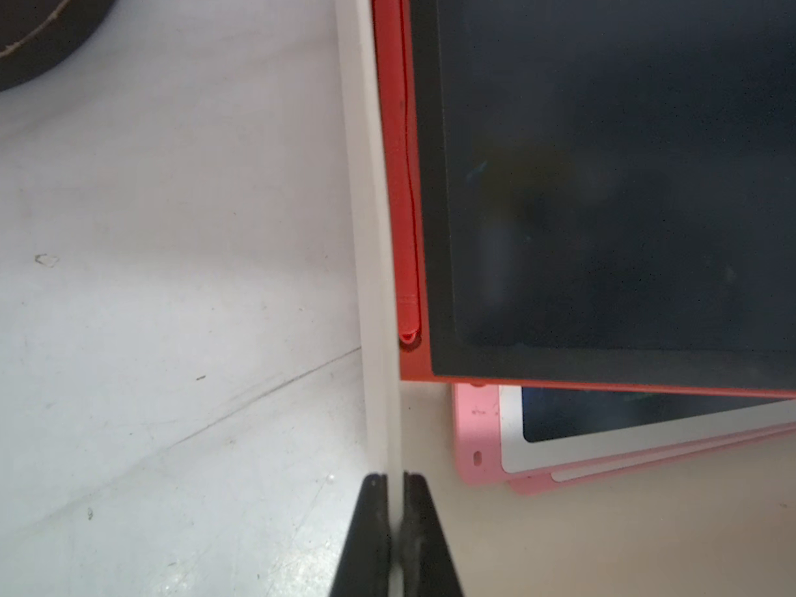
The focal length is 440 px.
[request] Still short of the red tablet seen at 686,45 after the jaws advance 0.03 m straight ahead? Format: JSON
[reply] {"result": true}
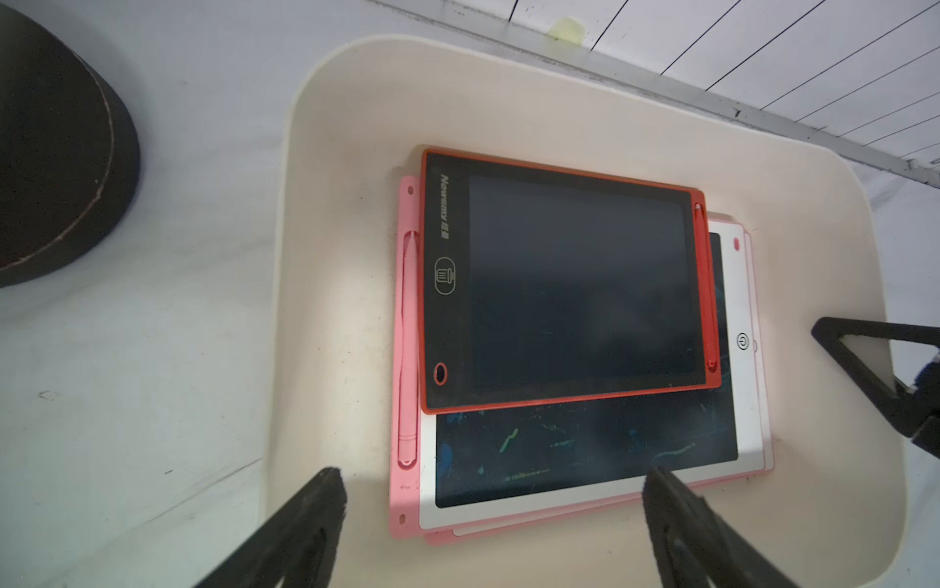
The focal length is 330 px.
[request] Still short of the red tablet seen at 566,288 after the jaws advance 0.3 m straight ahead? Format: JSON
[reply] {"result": false}
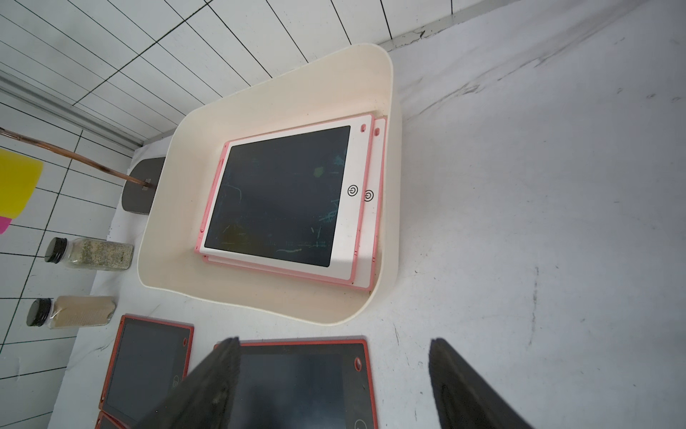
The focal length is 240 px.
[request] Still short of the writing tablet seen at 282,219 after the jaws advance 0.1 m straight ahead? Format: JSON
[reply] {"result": true}
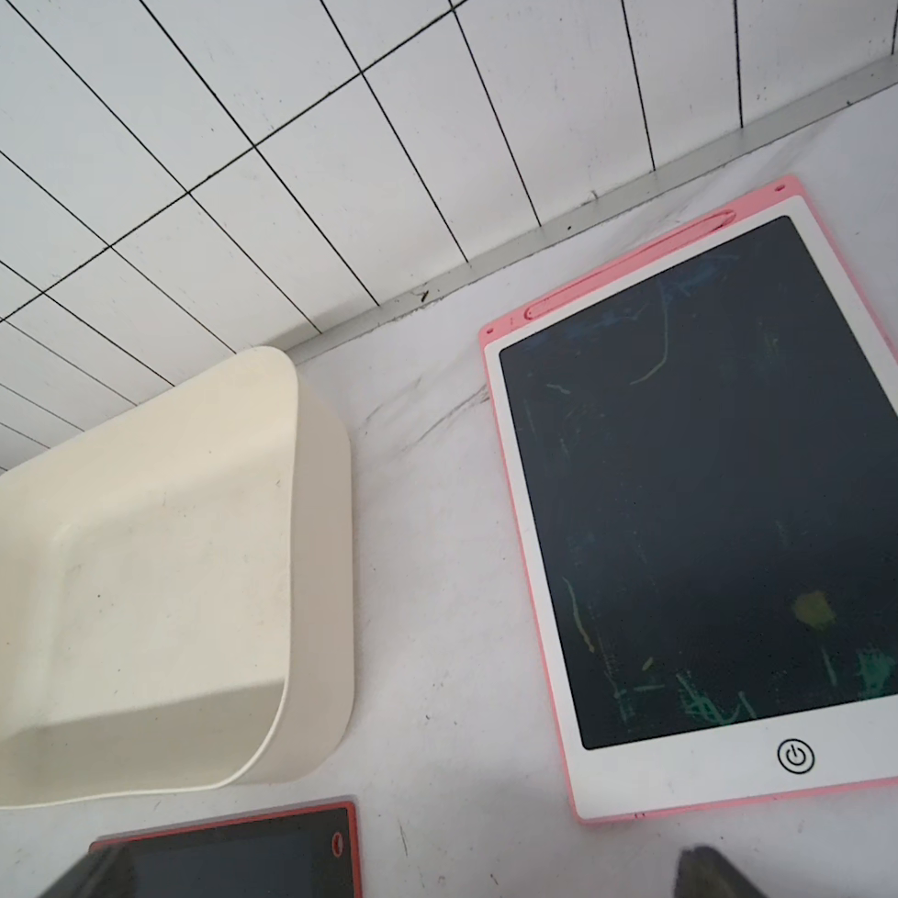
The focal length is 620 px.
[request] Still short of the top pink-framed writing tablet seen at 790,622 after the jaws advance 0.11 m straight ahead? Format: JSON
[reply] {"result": true}
